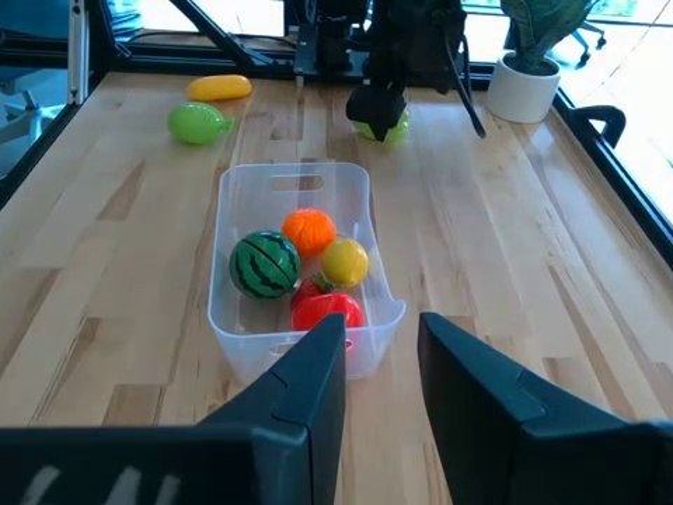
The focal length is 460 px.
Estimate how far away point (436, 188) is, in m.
0.555
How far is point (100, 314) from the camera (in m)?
0.384
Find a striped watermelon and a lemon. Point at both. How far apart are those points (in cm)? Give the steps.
Striped watermelon: at (264, 265), depth ≈ 38.7 cm
Lemon: at (345, 261), depth ≈ 40.5 cm
Difference across the image ≈ 6.9 cm
Depth difference = 40.5 − 38.7 = 1.8 cm
Distance = √(difference across the image² + depth difference²) = √(6.9² + 1.8²) = 7.1 cm
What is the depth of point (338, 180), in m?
0.463
